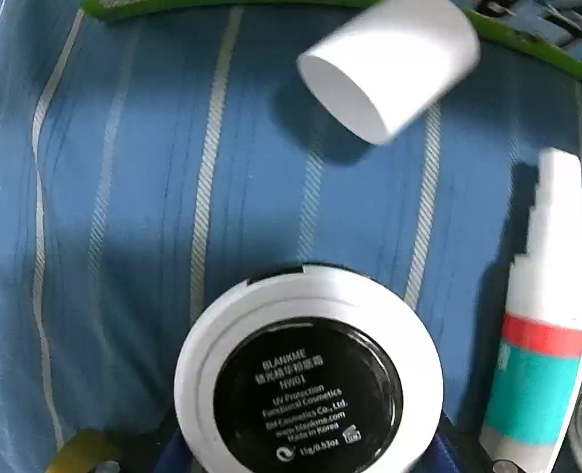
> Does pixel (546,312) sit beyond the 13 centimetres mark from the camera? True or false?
false
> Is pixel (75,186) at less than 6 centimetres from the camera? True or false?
false
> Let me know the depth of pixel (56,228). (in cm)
Roughly 11.7 centimetres from the viewpoint.
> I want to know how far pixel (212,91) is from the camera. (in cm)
Pixel (212,91) sits about 11.5 centimetres away.
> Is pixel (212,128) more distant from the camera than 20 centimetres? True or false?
false
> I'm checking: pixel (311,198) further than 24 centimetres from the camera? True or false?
false
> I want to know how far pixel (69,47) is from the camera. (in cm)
The depth is 11.2 centimetres.
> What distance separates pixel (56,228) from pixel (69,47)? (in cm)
They're about 7.8 centimetres apart.
